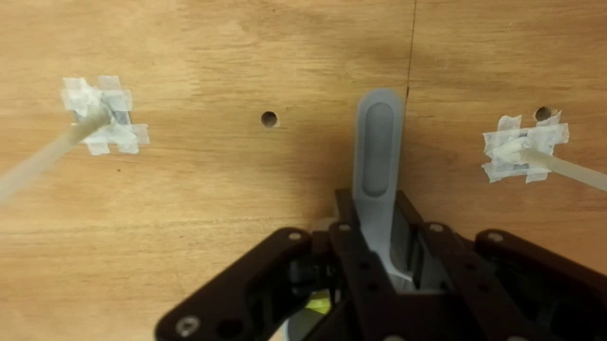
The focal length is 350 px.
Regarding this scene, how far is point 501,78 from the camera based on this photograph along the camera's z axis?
7.63 inches

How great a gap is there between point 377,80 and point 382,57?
0.01 m

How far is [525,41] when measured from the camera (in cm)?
18.5

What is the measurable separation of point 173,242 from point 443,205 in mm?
189

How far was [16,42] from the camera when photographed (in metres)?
0.19

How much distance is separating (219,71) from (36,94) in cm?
11.0

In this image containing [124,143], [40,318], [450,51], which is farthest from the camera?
[40,318]

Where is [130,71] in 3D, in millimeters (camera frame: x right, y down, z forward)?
(-99, -57, 197)

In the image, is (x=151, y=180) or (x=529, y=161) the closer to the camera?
(x=529, y=161)

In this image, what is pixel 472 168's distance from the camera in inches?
8.61

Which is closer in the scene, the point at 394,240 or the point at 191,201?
the point at 394,240

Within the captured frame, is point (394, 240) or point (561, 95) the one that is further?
point (561, 95)

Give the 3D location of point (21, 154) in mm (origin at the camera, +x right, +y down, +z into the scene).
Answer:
(-180, -11, 222)

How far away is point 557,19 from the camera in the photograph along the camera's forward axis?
0.18m

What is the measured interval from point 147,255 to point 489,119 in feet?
0.81

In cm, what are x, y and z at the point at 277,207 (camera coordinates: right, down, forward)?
(-1.8, 2.4, 23.5)

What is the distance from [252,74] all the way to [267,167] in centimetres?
5.9

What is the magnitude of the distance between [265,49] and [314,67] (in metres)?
0.03

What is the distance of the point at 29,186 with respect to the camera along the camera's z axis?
232mm

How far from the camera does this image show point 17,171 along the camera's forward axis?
13.9 centimetres

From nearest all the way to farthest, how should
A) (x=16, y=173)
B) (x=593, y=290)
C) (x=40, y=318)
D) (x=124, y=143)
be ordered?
(x=593, y=290), (x=16, y=173), (x=124, y=143), (x=40, y=318)

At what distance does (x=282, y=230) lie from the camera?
0.401 feet

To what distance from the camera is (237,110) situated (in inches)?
8.07
